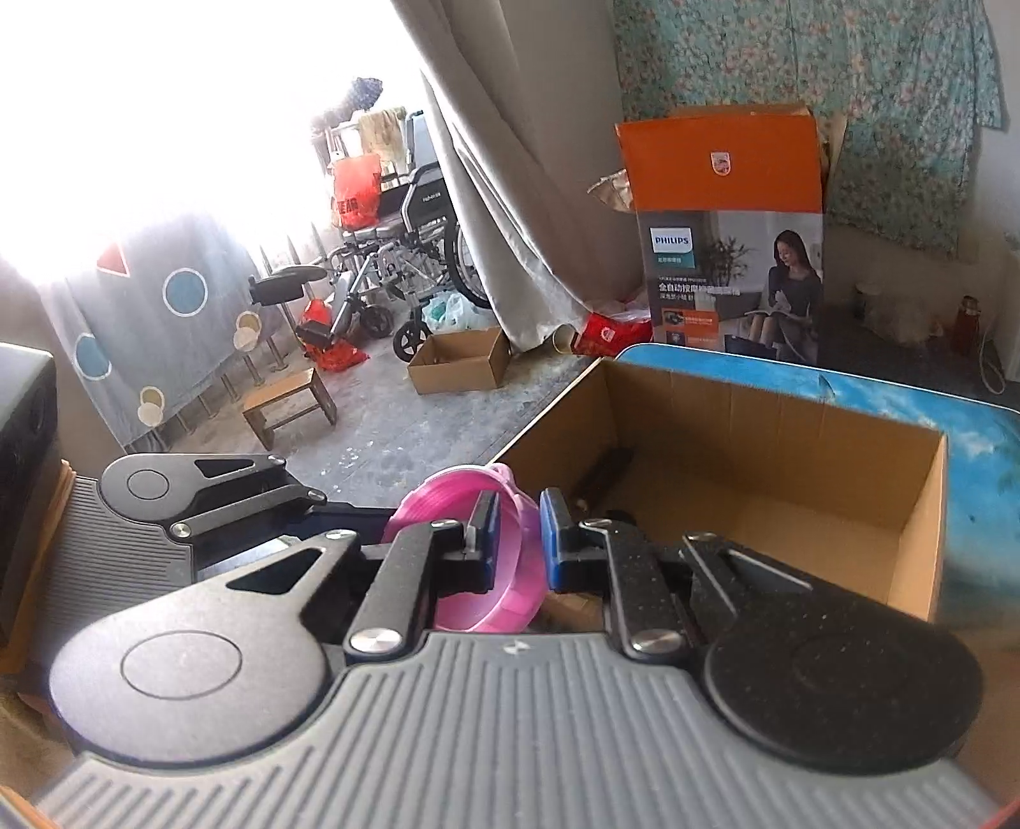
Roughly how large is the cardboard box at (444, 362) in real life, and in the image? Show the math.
Actual span ≈ 35.5 cm
Edges: (409, 365), (509, 357)
Span in pixels = sqrt((509 - 409)^2 + (365 - 357)^2) = 100 px
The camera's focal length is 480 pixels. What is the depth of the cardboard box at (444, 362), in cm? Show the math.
Depth = focal length * actual span / span in pixels = 480 * 35.5 / 100 = 170.4 cm
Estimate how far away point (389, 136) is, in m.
2.225
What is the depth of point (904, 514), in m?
0.292
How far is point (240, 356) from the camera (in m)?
2.096
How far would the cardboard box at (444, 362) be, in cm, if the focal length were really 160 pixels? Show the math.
Depth = focal length * actual span / span in pixels = 160 * 35.5 / 100 = 56.8 cm
